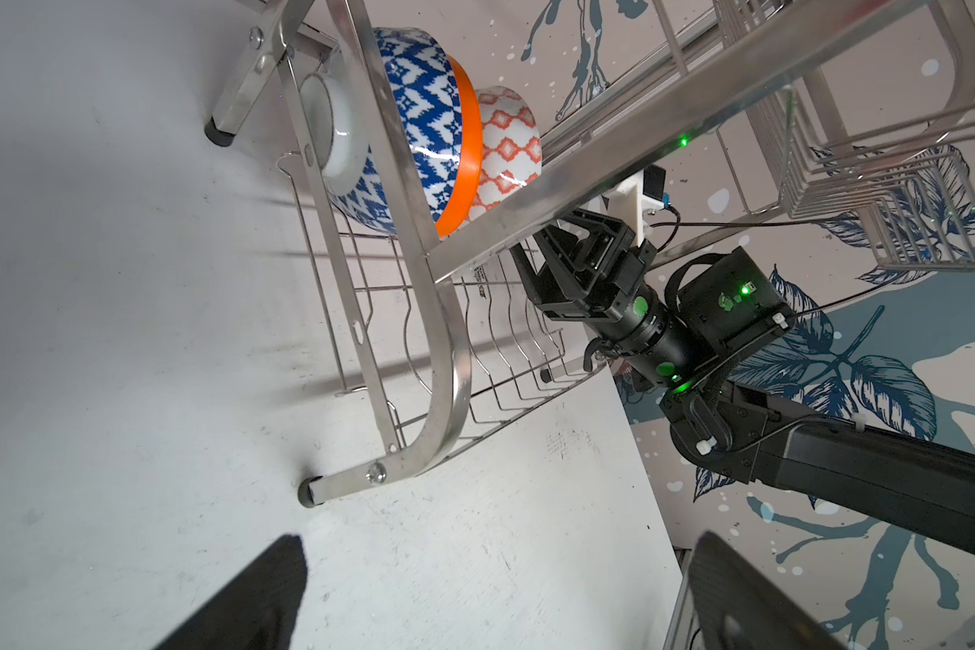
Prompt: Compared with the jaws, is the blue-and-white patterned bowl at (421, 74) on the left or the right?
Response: Left, judging by the image.

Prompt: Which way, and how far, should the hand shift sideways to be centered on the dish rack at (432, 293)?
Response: 22 mm left to line up with the dish rack at (432, 293).

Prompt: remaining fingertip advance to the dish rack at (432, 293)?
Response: Close to 82 mm.

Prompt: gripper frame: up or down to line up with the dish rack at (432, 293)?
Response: In the gripper's frame, the vertical direction toward the dish rack at (432, 293) is up.

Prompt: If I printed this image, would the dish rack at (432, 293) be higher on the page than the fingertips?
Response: Yes.

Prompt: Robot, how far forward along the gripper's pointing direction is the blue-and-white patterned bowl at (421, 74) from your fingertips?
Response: The blue-and-white patterned bowl at (421, 74) is 174 mm ahead.

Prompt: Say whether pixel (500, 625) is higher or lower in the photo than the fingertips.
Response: Pixel (500, 625) is lower in the photo.

